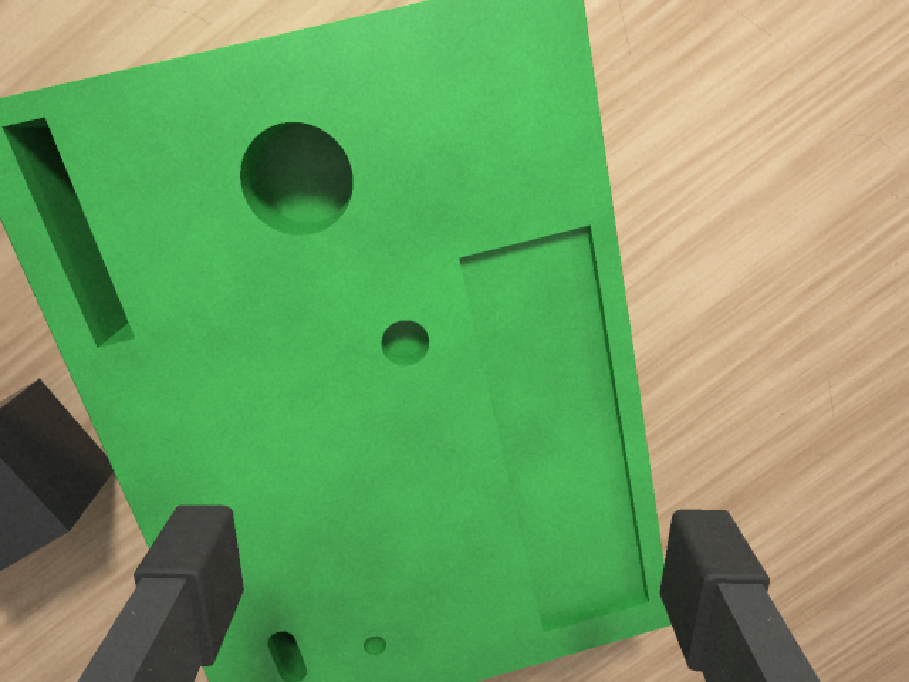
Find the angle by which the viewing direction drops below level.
71 degrees

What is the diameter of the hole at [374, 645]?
0.3 in

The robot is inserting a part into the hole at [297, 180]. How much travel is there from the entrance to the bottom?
1.1 in

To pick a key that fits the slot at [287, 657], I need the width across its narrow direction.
0.4 in

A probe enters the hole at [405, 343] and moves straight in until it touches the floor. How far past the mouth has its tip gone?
0.4 in

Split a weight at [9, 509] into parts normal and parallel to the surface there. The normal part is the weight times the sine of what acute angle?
90 degrees

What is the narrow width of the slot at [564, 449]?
1.5 in

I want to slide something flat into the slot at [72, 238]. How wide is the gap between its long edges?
0.4 in

